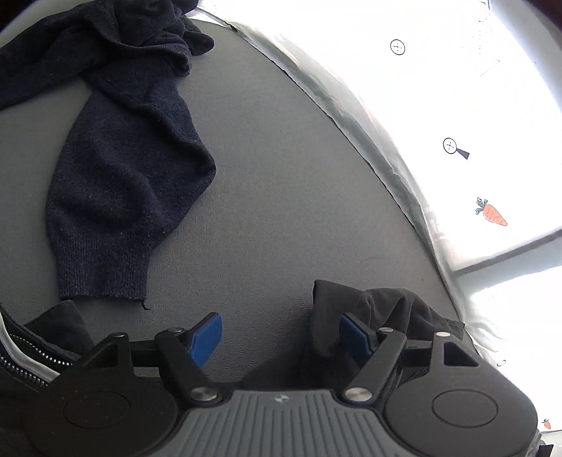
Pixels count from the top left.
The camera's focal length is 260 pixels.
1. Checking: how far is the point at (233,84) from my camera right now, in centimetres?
31.4 centimetres
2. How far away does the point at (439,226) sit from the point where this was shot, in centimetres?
43.7 centimetres
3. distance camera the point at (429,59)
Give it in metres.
0.272 metres
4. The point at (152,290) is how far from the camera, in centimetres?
18.9 centimetres
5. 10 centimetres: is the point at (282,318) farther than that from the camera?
yes
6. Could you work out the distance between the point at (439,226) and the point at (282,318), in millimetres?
377 millimetres
